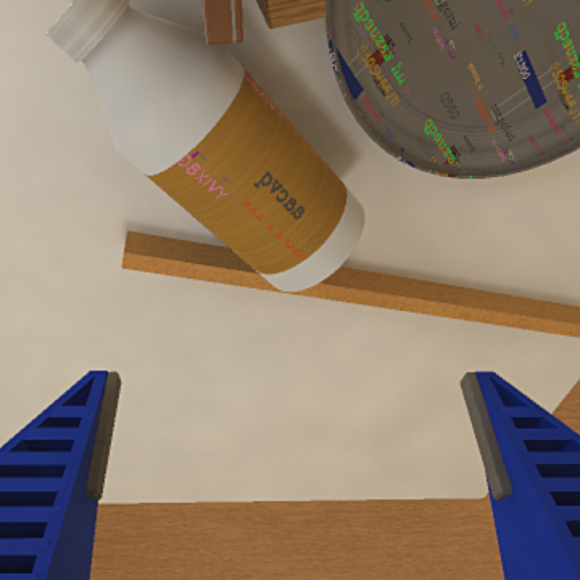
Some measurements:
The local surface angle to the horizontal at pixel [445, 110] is 0 deg.
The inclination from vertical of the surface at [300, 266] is 81 deg.
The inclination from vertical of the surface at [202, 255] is 0 deg.
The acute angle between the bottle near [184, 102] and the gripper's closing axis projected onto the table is 48 deg.
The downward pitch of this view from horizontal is 49 deg.
